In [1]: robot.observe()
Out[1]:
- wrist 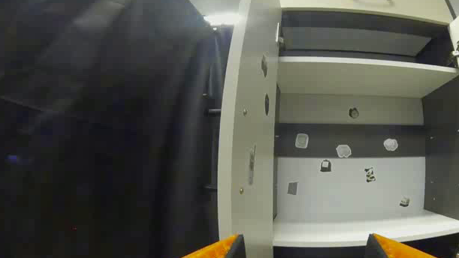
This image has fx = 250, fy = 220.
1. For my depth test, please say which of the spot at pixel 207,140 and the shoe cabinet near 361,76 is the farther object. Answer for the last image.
The spot at pixel 207,140.
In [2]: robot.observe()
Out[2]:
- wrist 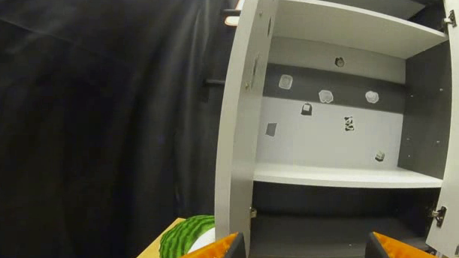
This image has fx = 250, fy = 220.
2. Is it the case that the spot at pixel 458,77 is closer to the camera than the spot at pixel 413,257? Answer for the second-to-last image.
No.
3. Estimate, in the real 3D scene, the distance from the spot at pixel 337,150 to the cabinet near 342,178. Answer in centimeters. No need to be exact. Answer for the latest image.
24 centimeters.
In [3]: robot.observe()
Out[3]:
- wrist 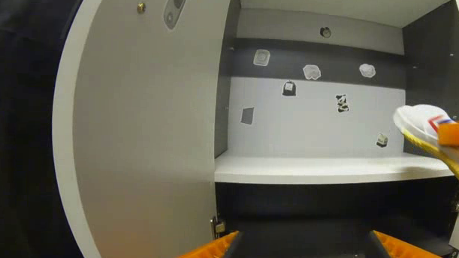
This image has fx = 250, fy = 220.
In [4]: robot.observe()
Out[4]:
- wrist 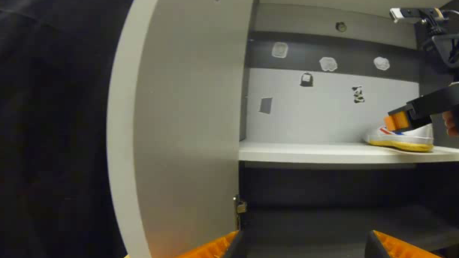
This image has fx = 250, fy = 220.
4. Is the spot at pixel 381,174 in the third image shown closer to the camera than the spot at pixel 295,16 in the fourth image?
Yes.
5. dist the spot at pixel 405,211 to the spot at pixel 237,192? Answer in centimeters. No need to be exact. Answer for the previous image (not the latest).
43 centimeters.
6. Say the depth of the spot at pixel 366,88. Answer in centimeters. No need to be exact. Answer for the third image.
53 centimeters.
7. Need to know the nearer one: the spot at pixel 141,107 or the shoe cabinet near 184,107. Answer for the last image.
The spot at pixel 141,107.
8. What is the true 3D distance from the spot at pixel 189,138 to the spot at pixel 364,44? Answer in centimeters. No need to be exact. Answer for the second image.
77 centimeters.
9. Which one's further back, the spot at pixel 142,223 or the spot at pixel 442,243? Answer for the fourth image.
The spot at pixel 442,243.
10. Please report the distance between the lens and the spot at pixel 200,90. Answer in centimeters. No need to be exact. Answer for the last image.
16 centimeters.
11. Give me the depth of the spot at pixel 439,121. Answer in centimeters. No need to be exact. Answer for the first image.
46 centimeters.
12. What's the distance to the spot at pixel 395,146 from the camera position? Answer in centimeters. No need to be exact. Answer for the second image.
61 centimeters.
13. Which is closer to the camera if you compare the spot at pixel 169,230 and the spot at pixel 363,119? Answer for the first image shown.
The spot at pixel 363,119.
